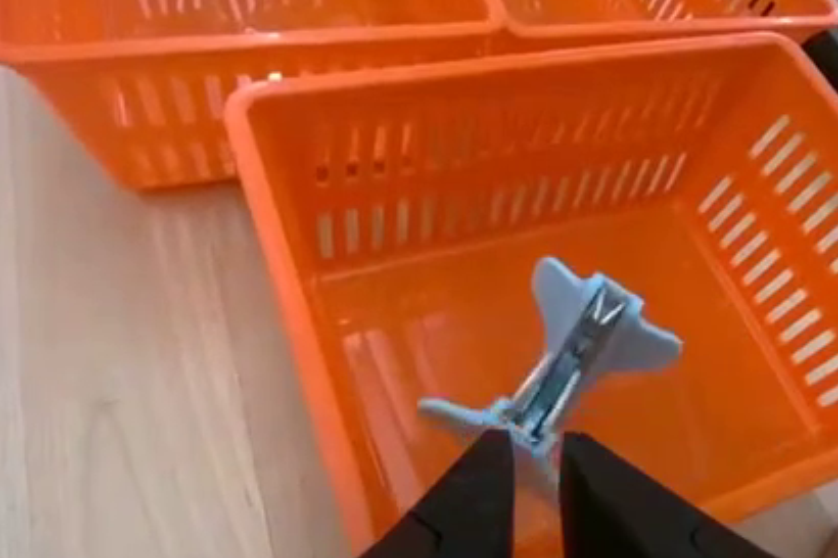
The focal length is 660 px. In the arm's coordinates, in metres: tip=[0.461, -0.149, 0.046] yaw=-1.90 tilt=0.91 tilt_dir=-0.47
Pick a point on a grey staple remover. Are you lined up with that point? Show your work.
Grey staple remover: at (556, 366)
Where the gripper would land if it went straight down: (481, 548)
Offset right in the picture ≈ 0.007 m
Offset up in the picture ≈ 0.027 m
Picture right, in the arm's axes = (cos(yaw), sin(yaw)) = (cos(-1.90), sin(-1.90)) = (-0.323, -0.946)
Picture up, in the arm's axes = (-sin(yaw), cos(yaw)) = (0.946, -0.323)
Move = offset right × picture right + offset up × picture up = 0.007 × (-0.323, -0.946) + 0.027 × (0.946, -0.323) = (0.023, -0.015) m
Target = tip + move = (0.461, -0.149) + (0.023, -0.015) = (0.484, -0.164) m
Length of the move = √(0.023² + (-0.015)²) = 0.027 m
Lined up (within 0.02 m)? 0.027 ≥ 0.02, so no
